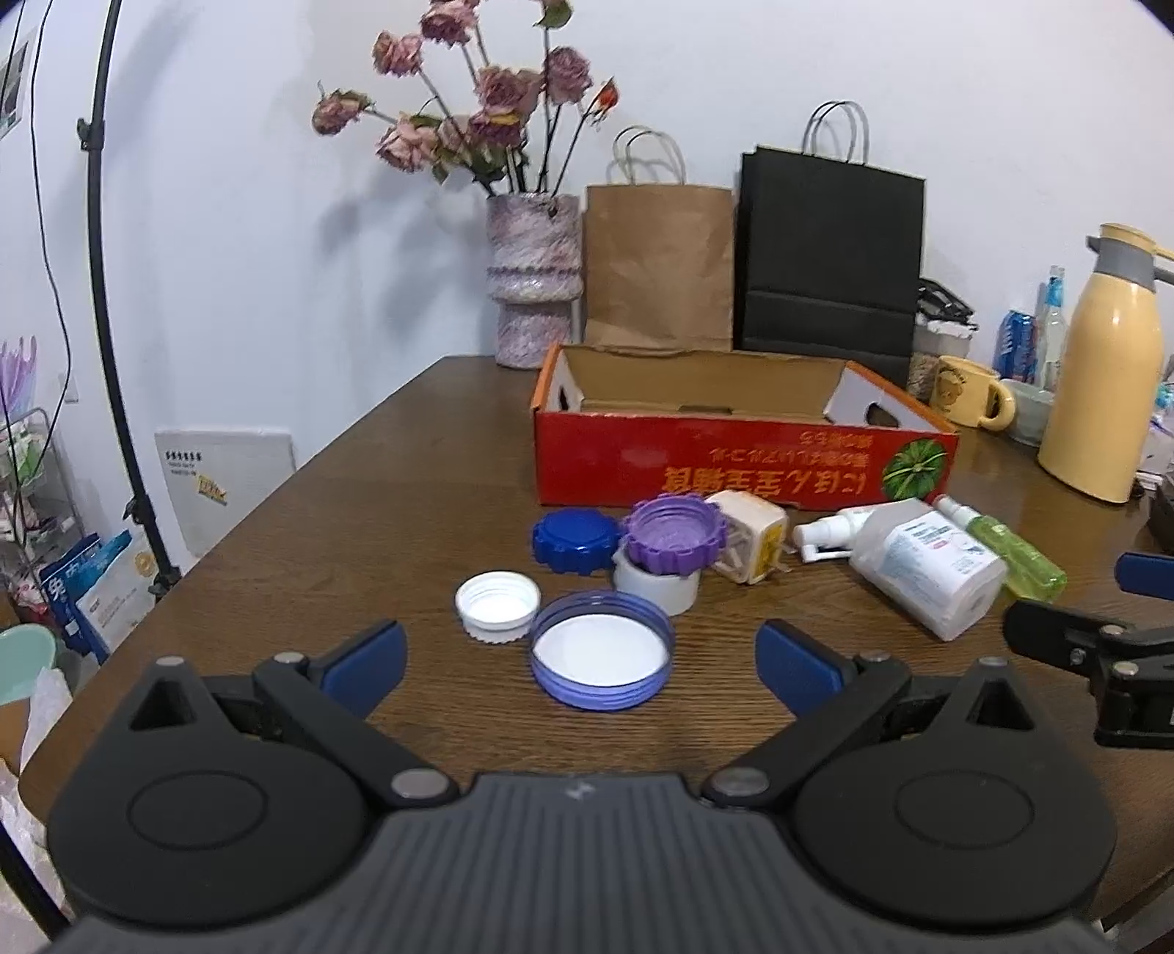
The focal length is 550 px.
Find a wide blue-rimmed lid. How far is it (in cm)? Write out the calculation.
Pixel: (601, 647)
Endpoints: (530, 650), (673, 650)
Apparent size = 673 - 530 = 143 px
Real size ≈ 6.9 cm
Distance from the camera = focal length · real size / apparent size = 550 · 6.9 / 143 = 26.5 cm
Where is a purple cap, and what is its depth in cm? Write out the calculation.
Pixel: (674, 531)
Endpoints: (627, 534), (726, 534)
Apparent size = 726 - 627 = 99 px
Real size ≈ 5.2 cm
Distance from the camera = focal length · real size / apparent size = 550 · 5.2 / 99 = 28.9 cm
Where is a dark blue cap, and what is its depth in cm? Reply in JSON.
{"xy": [577, 538], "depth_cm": 32.5}
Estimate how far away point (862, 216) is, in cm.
60.9
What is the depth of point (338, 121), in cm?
56.5
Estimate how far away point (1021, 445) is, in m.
0.573
